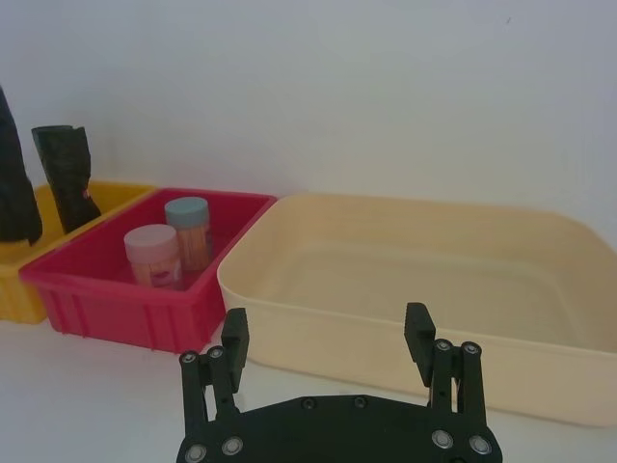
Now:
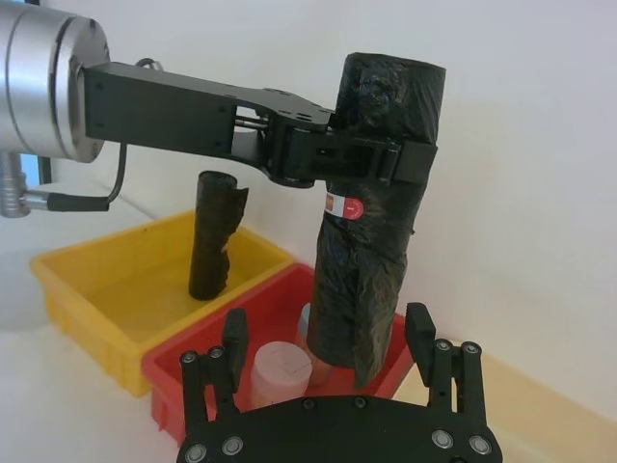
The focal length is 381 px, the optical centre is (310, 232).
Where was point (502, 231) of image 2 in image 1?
[300, 89]
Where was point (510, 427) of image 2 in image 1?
[368, 244]
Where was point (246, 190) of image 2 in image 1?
[82, 129]
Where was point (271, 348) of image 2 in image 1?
[138, 230]
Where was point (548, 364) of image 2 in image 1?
[374, 182]
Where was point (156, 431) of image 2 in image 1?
[61, 337]
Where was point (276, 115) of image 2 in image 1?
moved
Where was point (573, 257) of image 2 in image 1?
[351, 87]
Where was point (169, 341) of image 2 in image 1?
[44, 257]
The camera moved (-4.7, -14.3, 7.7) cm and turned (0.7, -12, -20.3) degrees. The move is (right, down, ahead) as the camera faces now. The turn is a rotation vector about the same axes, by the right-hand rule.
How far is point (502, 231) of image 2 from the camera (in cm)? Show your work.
Same point in image 1: (300, 89)
Lens distortion: small
Without the rotation = (300, 89) rotated by (-0.7, 12, 20.3) degrees = (430, 110)
Parallax in y = 110 - 231 = -121 px
Pixels from centre = 110 - 232 = -122 px
Depth = (focal length × move down - pixels from centre × move ahead) / parallax = (381 × (-14.3) - (-122) × 7.7) / (-121) = (-5448.3 - (-939.4)) / (-121) = -4508.9 / (-121) = 37.3 cm
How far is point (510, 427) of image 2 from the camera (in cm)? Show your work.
Same point in image 1: (368, 244)
Lens distortion: small
Without the rotation = (368, 244) rotated by (-0.7, 12, 20.3) degrees = (443, 284)
Parallax in y = 284 - 427 = -143 px
Pixels from centre = 284 - 232 = 52 px
Depth = (focal length × move down - pixels from centre × move ahead) / parallax = (381 × (-14.3) - 52 × 7.7) / (-143) = (-5448.3 - 400.4) / (-143) = -5848.7 / (-143) = 40.9 cm
